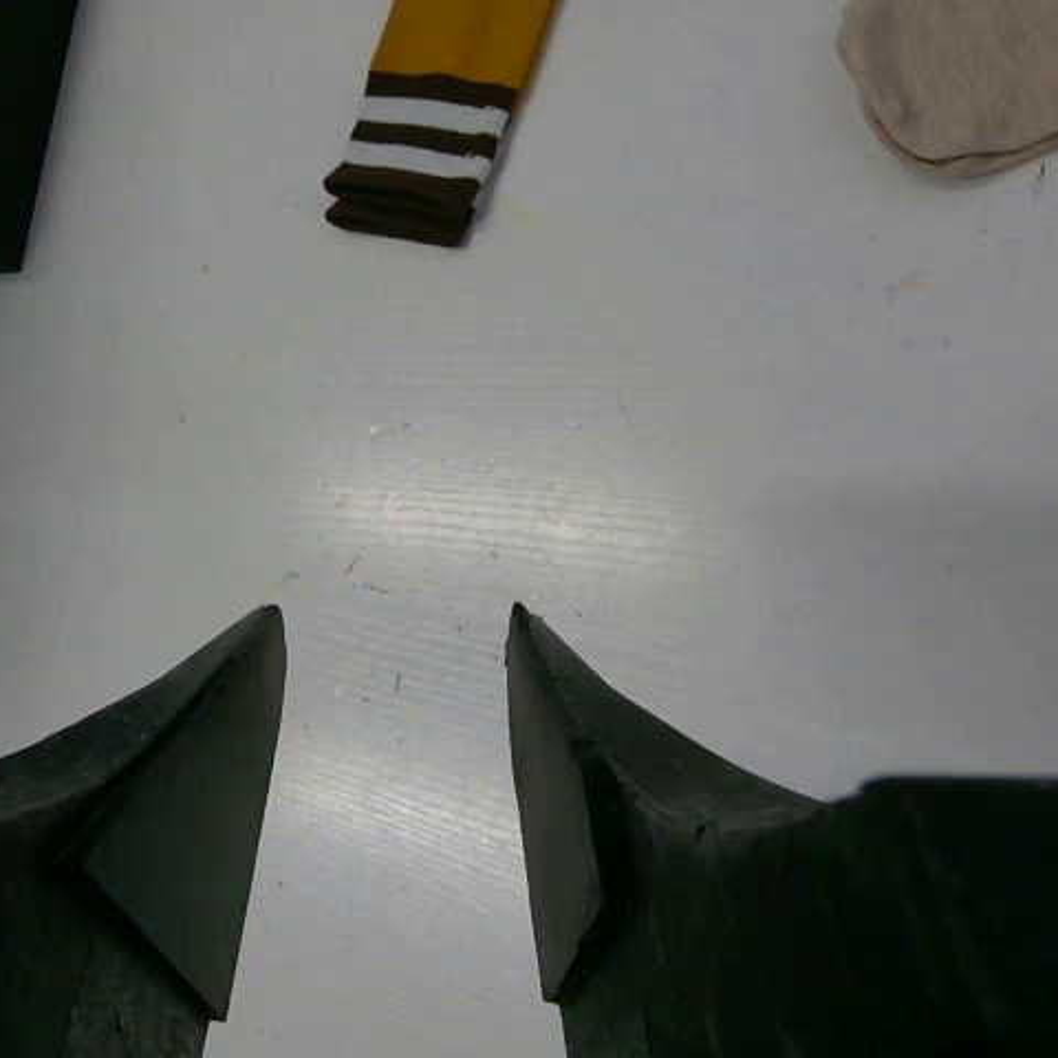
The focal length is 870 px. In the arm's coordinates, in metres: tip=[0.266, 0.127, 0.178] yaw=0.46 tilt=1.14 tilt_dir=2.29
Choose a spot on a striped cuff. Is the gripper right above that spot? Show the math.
Striped cuff: pixel (422, 148)
Spot straight below the gripper: (654, 663)
Gap right in the picture ≈ -0.084 m
Gap up in the picture ≈ 0.213 m
Picture right, in the arm's axes = (cos(yaw), sin(yaw)) = (cos(0.46), sin(0.46)) = (0.896, 0.444)
Picture up, in the arm's axes = (-sin(yaw), cos(yaw)) = (-0.444, 0.896)
Move = gap right × picture right + gap up × picture up = -0.084 × (0.896, 0.444) + 0.213 × (-0.444, 0.896) = (-0.170, 0.154) m
New position = tip + move = (0.266, 0.127) + (-0.170, 0.154) = (0.096, 0.281) m
Distance to move = √((-0.170)² + 0.154²) = 0.229 m
Lined up (within 0.02 m)? 0.229 ≥ 0.02, so no
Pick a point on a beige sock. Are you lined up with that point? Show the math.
Beige sock: pixel (975, 87)
Spot straight below the gripper: (654, 663)
Gap right in the picture ≈ 0.111 m
Gap up in the picture ≈ 0.176 m
Picture right, in the arm's axes = (cos(yaw), sin(yaw)) = (cos(0.46), sin(0.46)) = (0.896, 0.444)
Picture up, in the arm's axes = (-sin(yaw), cos(yaw)) = (-0.444, 0.896)
Move = gap right × picture right + gap up × picture up = 0.111 × (0.896, 0.444) + 0.176 × (-0.444, 0.896) = (0.021, 0.207) m
New position = tip + move = (0.266, 0.127) + (0.021, 0.207) = (0.287, 0.334) m
Distance to move = √(0.021² + 0.207²) = 0.208 m
Lined up (within 0.02 m)? 0.208 ≥ 0.02, so no
